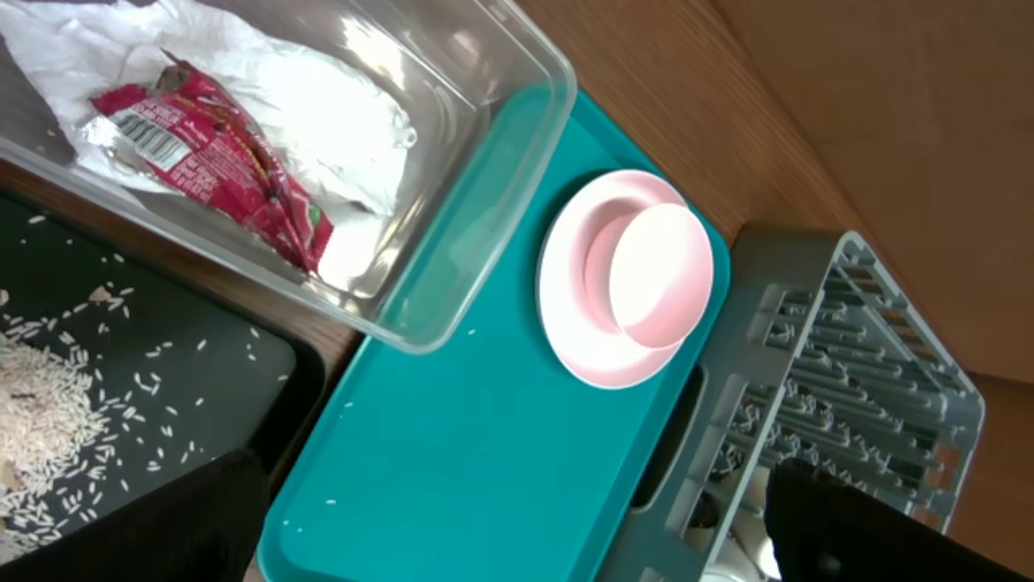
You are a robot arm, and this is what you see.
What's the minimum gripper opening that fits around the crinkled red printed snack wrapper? approx. 1.9 in
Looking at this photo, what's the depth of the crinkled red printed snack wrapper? approx. 9.7 in
